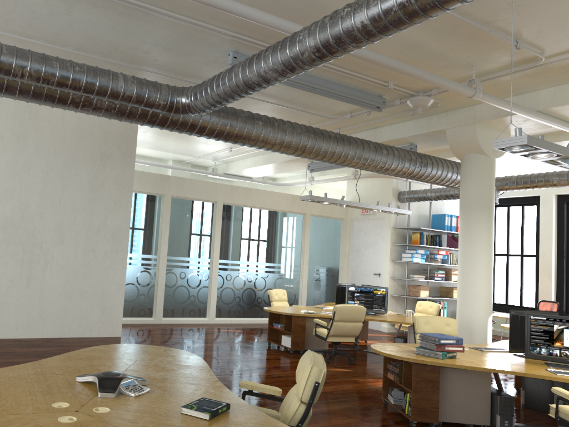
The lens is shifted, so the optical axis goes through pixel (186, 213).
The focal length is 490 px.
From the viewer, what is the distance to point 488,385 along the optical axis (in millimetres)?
5335

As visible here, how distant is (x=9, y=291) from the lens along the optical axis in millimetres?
8517

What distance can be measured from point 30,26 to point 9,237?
147 inches

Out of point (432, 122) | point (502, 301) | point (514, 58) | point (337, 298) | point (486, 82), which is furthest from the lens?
point (502, 301)

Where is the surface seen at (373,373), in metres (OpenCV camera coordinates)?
(2.98, 2.54, 7.83)

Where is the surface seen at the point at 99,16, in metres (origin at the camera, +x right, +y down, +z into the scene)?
(-1.05, -2.37, 5.95)

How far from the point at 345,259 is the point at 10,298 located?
382 inches

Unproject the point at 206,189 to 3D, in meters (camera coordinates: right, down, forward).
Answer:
(0.52, -0.60, 12.26)

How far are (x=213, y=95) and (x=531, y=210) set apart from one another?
1829 cm

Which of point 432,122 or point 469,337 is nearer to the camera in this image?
point 469,337

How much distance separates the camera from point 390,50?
628 cm

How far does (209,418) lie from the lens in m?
2.80

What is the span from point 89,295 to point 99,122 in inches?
129

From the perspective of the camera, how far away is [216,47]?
6578 millimetres

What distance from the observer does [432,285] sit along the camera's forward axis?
546 inches

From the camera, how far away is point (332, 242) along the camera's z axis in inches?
563

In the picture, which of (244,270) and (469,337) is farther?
(244,270)

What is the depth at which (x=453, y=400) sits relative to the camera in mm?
5333

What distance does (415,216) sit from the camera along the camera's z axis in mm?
13635

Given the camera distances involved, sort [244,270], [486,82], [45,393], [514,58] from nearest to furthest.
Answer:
[45,393]
[514,58]
[486,82]
[244,270]

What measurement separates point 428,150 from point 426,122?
2803 millimetres

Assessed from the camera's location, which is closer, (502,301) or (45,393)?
(45,393)

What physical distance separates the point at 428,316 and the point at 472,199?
2.33 metres
